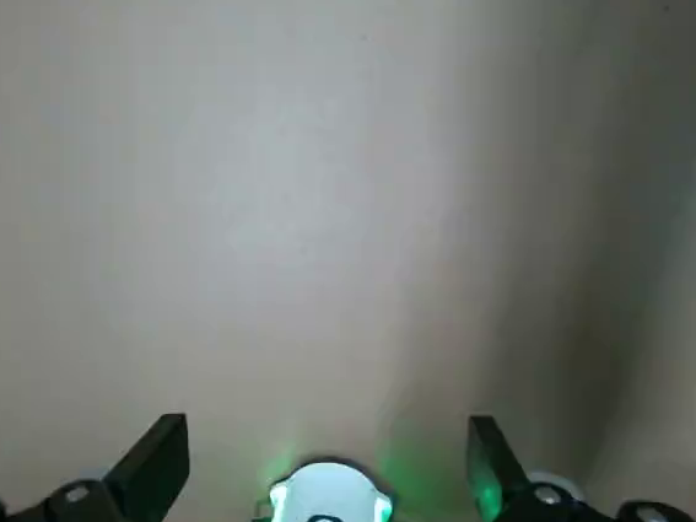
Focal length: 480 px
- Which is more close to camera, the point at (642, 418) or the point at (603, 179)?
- The point at (603, 179) is closest.
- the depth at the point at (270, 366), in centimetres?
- About 66.3 cm from the camera.
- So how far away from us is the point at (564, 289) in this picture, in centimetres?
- 58.6 cm from the camera.
